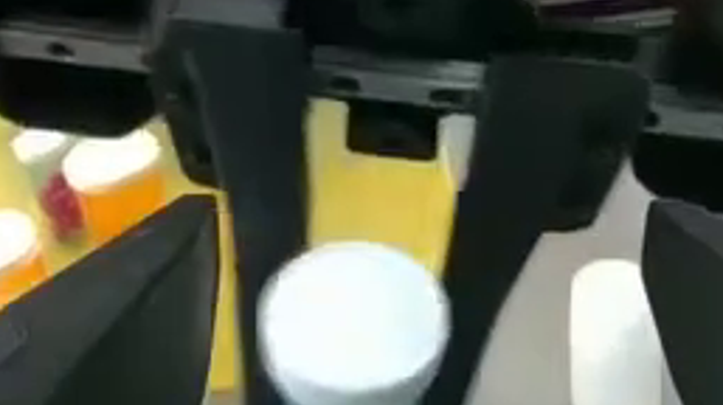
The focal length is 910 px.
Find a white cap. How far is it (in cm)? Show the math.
Location: (355, 302)
Endpoints: (259, 336), (446, 312)
Span in the image = √((446 − 259)² + (336 − 312)²) = 189 px
Real span ≈ 2.7 cm
Depth = focal length × real span / span in the image = 910 × 2.7 / 189 = 13.0 cm
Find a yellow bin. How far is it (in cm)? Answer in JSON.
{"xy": [381, 198], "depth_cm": 48.0}
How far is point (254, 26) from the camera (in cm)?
15.9
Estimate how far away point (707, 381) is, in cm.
9.1
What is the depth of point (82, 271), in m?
0.084
